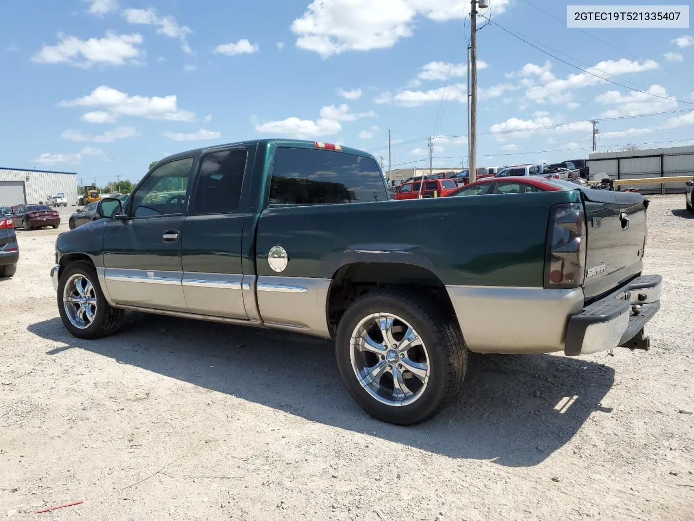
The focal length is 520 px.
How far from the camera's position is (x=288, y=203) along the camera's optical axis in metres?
4.33

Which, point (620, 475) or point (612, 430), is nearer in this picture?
point (620, 475)

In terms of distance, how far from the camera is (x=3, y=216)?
10.2 meters

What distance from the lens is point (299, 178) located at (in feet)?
14.7

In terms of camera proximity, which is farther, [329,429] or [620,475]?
[329,429]

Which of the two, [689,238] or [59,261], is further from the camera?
[689,238]

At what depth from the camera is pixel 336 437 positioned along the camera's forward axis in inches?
129

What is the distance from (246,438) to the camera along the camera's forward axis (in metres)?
3.30

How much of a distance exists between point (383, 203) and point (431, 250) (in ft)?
1.50

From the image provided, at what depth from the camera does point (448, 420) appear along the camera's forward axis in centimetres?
348

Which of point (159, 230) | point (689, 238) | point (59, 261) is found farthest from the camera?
point (689, 238)

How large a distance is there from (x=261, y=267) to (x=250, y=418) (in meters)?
1.11

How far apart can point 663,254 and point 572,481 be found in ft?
30.5

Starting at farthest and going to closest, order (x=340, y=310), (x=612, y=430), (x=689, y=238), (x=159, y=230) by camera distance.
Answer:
(x=689, y=238), (x=159, y=230), (x=340, y=310), (x=612, y=430)

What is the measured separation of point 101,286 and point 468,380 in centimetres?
376

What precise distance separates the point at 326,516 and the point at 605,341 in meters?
1.74

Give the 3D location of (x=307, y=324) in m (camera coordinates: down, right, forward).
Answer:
(0.47, -0.29, 3.86)

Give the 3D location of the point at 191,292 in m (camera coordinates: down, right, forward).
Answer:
(0.27, -1.34, 4.52)

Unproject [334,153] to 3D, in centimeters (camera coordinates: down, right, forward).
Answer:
(-100, -11, 489)

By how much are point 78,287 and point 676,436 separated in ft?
18.2

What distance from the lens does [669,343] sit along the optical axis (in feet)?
15.7

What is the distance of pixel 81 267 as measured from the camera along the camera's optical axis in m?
5.62

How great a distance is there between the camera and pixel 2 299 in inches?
321
